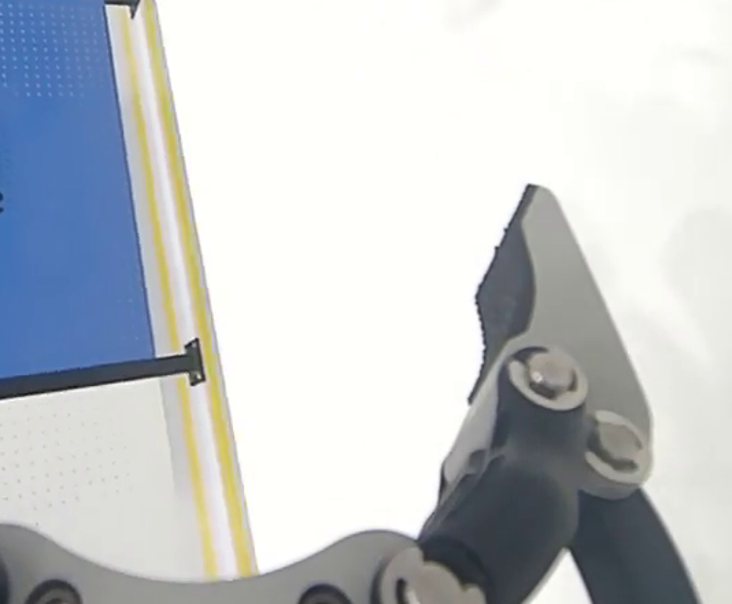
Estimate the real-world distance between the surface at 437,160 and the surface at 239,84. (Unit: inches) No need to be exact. 6 inches
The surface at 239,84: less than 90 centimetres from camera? yep
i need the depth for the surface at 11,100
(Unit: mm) 1929 millimetres
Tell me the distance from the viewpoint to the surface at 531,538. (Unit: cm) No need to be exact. 8 centimetres
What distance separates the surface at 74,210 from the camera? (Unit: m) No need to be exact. 2.02 metres
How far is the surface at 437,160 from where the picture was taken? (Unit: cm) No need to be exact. 24 centimetres
